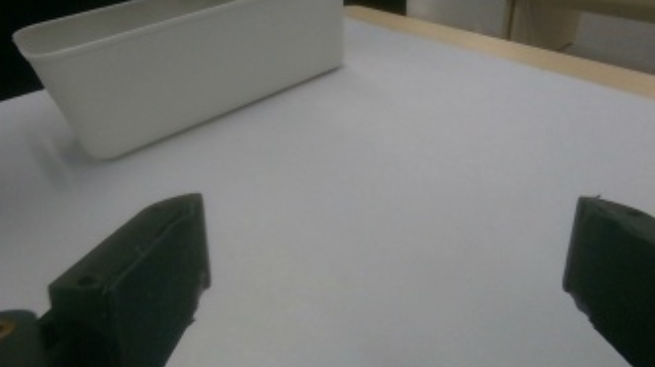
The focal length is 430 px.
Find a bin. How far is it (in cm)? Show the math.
Location: (196, 46)
Edges: (52, 96), (342, 20)
Apparent size = sqrt((342 - 52)^2 + (96 - 20)^2) = 300 px
Actual size ≈ 25.7 cm
Depth = focal length * actual size / apparent size = 430 * 25.7 / 300 = 36.8 cm
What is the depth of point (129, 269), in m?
0.064
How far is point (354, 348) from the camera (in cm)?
20.4
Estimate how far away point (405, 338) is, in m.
0.206
